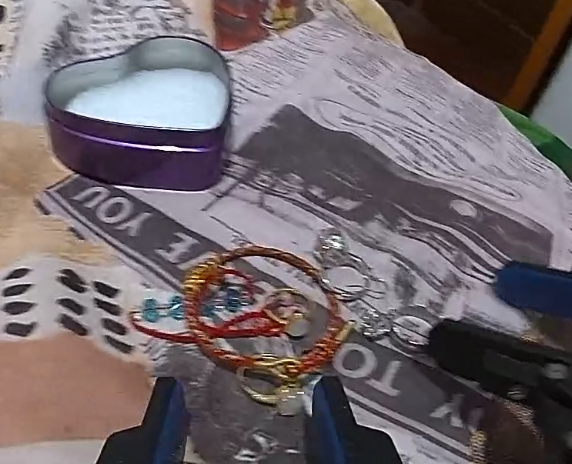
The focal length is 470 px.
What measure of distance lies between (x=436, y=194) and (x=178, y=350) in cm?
15.2

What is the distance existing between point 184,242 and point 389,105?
173mm

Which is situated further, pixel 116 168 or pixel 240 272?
pixel 116 168

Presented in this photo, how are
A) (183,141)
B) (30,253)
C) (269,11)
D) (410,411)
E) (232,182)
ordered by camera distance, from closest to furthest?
(410,411) < (30,253) < (183,141) < (232,182) < (269,11)

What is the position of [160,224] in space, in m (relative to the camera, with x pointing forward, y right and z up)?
(0.202, -0.055, 0.004)

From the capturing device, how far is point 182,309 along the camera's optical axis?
17.0 centimetres

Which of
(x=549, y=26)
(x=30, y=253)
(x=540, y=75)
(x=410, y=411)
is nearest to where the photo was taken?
(x=410, y=411)

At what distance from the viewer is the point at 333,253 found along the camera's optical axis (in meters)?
0.20

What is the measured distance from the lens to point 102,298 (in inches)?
6.45

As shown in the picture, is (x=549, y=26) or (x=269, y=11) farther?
(x=549, y=26)

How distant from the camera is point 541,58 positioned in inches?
41.36

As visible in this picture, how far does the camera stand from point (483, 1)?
173.9 centimetres

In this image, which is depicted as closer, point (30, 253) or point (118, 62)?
point (30, 253)

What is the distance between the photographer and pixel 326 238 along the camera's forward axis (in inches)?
8.00

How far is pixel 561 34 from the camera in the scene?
0.97m

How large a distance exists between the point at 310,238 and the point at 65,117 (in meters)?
0.13

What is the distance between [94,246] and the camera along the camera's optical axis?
188mm

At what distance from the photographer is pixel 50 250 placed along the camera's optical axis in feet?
0.57

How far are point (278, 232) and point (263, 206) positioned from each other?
19mm

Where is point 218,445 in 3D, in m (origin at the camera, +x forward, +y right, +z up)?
(0.128, -0.019, -0.063)

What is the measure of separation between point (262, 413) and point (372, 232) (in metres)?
0.10

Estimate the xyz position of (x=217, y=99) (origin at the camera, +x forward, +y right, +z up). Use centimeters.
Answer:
(23.4, -3.4, 6.8)

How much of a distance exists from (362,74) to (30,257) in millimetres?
249
